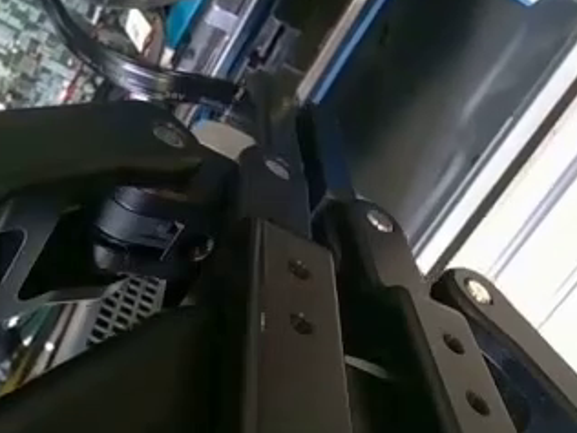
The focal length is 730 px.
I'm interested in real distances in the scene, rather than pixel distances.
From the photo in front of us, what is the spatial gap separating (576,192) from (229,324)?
11.94 inches

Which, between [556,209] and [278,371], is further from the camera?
[556,209]

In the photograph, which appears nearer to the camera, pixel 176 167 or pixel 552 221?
pixel 176 167

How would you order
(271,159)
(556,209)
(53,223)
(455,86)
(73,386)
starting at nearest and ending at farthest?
1. (73,386)
2. (53,223)
3. (271,159)
4. (455,86)
5. (556,209)

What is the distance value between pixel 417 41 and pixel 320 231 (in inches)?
6.70

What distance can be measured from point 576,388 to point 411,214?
10.7 cm

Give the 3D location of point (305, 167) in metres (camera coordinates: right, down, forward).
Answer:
(0.003, -0.010, 0.143)

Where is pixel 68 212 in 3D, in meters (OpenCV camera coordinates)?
(-0.031, -0.001, 0.101)

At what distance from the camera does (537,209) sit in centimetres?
35.8

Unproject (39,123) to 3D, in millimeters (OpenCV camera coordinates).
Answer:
(-35, -13, 100)

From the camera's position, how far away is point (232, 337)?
0.281 ft

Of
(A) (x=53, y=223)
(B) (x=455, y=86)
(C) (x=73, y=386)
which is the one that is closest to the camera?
(C) (x=73, y=386)

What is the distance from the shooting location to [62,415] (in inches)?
2.75

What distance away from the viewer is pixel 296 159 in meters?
0.135

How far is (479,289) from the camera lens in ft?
0.395

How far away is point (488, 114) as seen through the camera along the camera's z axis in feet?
0.651

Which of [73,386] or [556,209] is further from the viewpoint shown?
[556,209]

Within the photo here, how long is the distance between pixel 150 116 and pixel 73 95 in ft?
0.726

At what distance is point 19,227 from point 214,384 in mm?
33

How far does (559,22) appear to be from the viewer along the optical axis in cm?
18.1

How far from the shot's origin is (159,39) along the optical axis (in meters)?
0.259

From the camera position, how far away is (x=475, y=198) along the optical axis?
18.5cm

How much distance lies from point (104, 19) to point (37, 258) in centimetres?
22.0
